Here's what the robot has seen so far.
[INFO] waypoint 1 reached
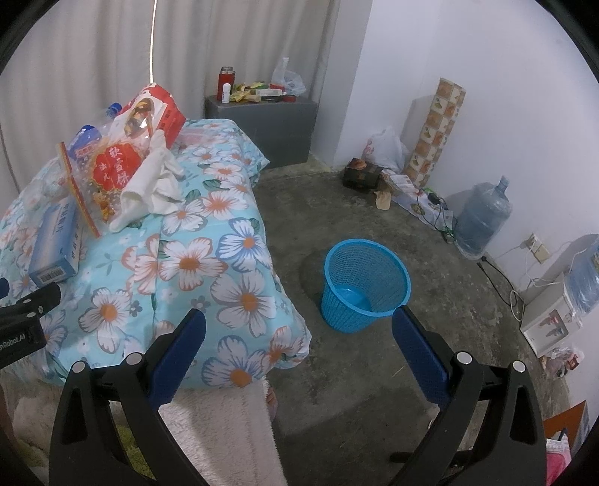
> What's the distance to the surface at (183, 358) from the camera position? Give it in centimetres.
It's about 7.8 centimeters away.
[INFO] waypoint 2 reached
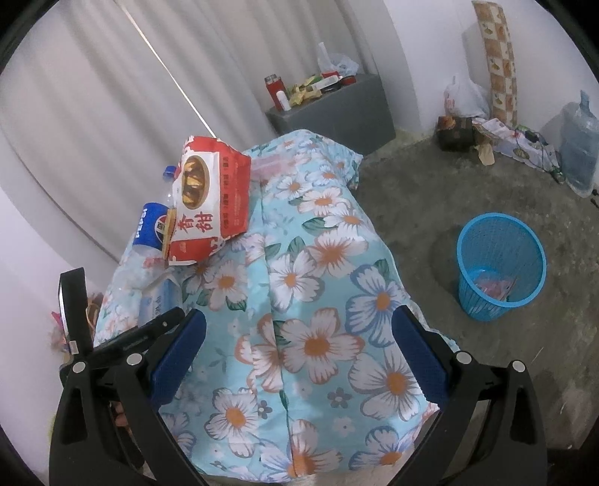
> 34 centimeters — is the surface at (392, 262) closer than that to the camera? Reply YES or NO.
YES
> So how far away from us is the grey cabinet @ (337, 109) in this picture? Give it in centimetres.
Approximately 91.7 centimeters.
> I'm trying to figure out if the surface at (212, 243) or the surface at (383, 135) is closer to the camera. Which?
Going with the surface at (212, 243).
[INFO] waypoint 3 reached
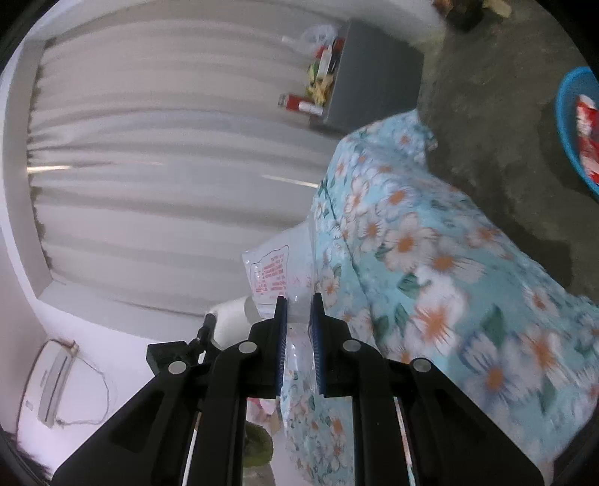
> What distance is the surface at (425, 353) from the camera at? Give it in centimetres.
Looks like 15.3 centimeters.
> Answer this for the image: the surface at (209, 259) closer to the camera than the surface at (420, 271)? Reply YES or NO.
NO
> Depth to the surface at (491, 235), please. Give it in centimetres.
I'd estimate 18.4 centimeters.
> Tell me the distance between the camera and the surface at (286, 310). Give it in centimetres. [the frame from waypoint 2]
Somewhere near 21.8 centimeters.
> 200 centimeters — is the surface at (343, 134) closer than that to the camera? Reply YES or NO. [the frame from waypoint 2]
YES
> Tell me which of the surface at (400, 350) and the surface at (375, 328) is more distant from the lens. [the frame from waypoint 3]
The surface at (375, 328) is the farther one.
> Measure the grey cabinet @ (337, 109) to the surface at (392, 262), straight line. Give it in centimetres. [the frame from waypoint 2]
Roughly 95.6 centimeters in a straight line.
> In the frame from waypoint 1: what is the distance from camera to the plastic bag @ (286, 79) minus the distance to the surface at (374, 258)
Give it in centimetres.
Roughly 40.9 centimeters.
